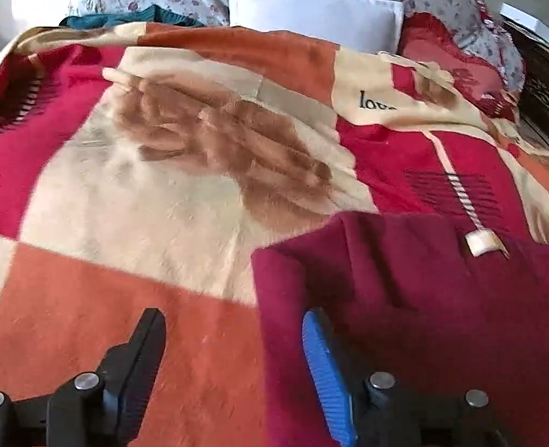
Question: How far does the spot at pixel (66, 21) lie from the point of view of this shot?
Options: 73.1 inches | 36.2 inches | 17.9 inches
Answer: 17.9 inches

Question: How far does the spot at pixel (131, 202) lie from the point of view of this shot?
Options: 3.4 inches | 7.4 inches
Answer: 7.4 inches

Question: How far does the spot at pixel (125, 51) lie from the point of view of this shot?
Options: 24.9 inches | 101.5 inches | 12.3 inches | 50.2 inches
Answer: 12.3 inches

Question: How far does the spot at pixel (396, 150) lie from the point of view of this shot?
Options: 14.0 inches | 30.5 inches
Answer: 14.0 inches

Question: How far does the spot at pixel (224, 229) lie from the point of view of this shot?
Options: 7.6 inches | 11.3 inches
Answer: 7.6 inches

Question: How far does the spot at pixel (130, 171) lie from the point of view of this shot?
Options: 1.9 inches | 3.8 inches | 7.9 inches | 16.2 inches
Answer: 7.9 inches

